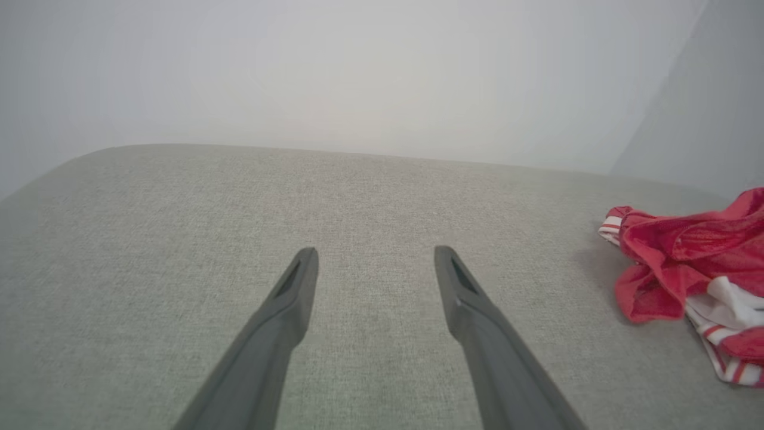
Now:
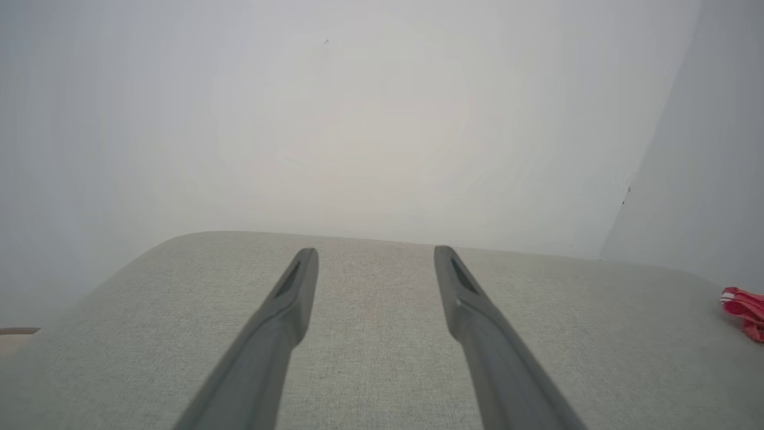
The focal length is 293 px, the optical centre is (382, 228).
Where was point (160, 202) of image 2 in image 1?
[74, 115]
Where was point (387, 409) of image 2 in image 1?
[347, 395]
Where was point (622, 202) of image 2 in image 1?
[647, 108]
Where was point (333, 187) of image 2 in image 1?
[294, 85]
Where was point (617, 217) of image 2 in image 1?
[637, 127]
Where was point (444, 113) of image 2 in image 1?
out of view
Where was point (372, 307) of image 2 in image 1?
[335, 239]
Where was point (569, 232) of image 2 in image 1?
[581, 145]
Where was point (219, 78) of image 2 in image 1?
out of view
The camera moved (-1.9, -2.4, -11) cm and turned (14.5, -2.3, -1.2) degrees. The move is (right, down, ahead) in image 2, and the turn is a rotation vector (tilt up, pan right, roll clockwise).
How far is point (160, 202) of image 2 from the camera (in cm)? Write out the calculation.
Same point in image 1: (74, 115)
Lens distortion: too large to triangulate
Depth ≈ 67.7 cm
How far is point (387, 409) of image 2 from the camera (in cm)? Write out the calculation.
Same point in image 1: (347, 395)
Lens distortion: small
With the camera's turn undone = (347, 395) rotated by (-14.5, 2.3, 1.2) degrees = (348, 511)
Shift in y = 511 - 409 = 102 px
Pixels from centre = 511 - 228 = 283 px
Depth = (focal length · move down - pixels from centre · move ahead) / shift = (293 · (-2.4) - 283 · (-11)) / 102 = (-703.2 - (-3113)) / 102 = 2409.8 / 102 = 23.6 cm
